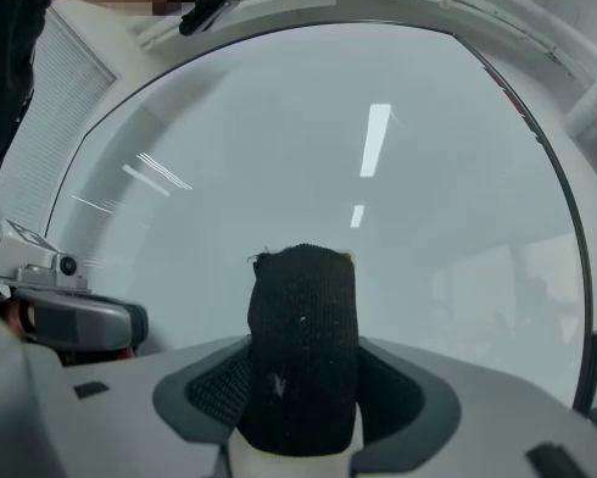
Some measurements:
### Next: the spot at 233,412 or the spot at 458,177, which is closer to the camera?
spot at 233,412

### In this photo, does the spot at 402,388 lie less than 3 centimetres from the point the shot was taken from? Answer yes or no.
No.

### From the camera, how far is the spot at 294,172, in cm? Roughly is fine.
24

